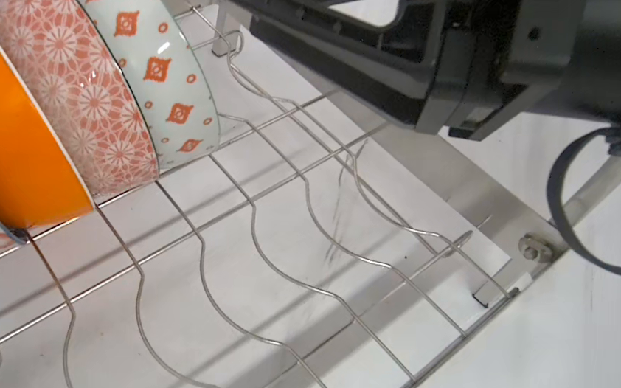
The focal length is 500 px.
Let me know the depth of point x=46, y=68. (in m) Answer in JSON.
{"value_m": 0.190}

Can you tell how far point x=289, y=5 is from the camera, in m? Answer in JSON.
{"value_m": 0.183}

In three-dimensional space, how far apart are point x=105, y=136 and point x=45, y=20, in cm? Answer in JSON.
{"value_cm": 5.1}

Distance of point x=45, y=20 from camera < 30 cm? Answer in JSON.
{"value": true}

